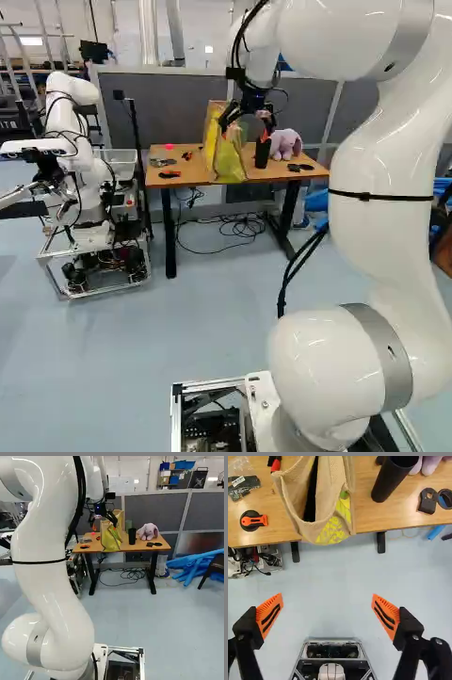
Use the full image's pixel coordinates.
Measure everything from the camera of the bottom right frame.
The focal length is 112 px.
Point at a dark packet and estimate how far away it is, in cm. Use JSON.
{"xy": [244, 491], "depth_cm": 45.0}
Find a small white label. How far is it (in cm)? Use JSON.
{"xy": [238, 481], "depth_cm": 44.7}
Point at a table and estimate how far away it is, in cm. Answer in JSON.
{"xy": [365, 518], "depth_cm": 44.5}
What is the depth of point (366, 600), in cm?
110.5
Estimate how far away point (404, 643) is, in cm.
10.1
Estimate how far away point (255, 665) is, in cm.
8.4
